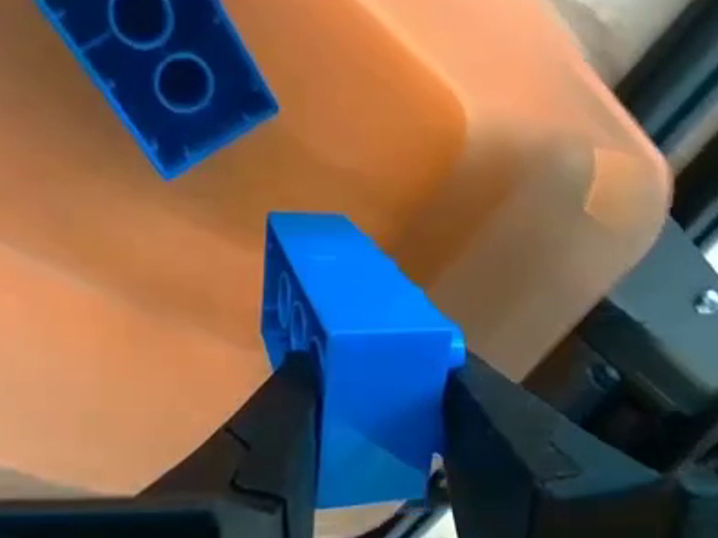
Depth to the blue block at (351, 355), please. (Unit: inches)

Roughly 3 in.

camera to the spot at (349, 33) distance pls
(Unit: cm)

Roughly 16 cm.

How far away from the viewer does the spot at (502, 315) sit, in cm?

Roughly 18 cm.

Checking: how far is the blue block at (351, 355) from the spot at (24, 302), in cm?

Roughly 13 cm.

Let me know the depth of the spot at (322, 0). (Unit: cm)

Roughly 15 cm.

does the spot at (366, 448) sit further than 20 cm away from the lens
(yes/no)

No.

